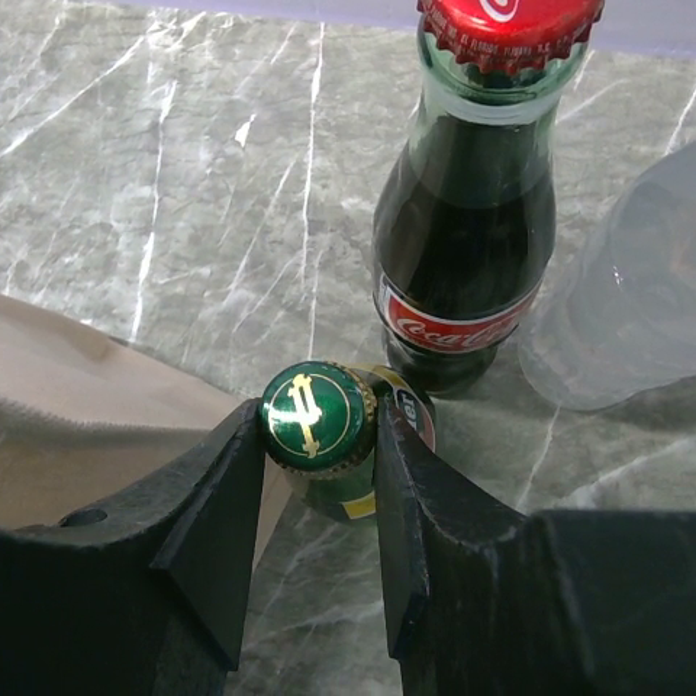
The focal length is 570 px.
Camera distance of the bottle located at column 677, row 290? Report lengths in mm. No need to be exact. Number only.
156
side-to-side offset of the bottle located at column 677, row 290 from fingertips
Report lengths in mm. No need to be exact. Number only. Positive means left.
-99
